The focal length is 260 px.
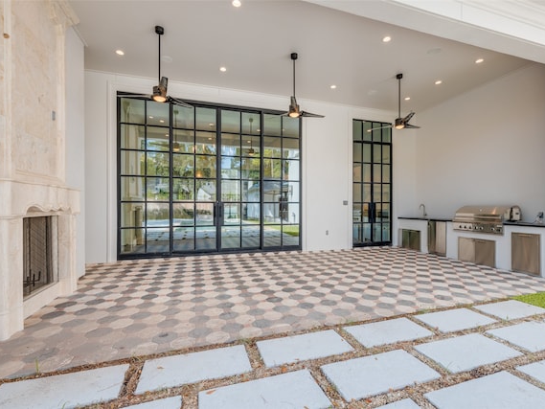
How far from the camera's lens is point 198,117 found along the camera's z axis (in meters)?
5.87

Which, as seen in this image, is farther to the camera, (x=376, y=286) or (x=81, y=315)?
(x=376, y=286)

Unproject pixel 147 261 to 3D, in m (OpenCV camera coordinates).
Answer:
(-2.47, 1.13, 5.33)

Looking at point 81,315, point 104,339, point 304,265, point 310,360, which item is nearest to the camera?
point 310,360

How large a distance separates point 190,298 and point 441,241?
548cm

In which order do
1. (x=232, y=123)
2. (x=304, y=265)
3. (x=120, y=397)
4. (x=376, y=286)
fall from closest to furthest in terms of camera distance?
(x=120, y=397), (x=376, y=286), (x=304, y=265), (x=232, y=123)

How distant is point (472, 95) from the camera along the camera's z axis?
581 centimetres

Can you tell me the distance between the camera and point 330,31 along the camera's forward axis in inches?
153

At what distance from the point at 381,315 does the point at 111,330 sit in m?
2.55

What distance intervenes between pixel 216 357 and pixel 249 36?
4249mm

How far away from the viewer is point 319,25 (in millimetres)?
3763

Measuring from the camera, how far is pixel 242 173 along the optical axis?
619 cm

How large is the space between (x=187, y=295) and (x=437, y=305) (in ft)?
9.60

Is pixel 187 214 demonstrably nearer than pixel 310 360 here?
No

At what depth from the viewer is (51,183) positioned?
3.08 metres

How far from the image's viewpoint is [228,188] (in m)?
6.08

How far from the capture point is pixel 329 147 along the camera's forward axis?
6.76 metres

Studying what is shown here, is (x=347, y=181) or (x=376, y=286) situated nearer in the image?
(x=376, y=286)

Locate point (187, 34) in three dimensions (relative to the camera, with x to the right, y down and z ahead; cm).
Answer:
(-128, -256, 401)

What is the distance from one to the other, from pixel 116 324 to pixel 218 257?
3207mm

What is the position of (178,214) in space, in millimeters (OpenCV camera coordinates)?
(-2010, 205, 5740)

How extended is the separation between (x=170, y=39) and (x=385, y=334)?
488 centimetres

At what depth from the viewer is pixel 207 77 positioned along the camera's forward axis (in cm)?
541
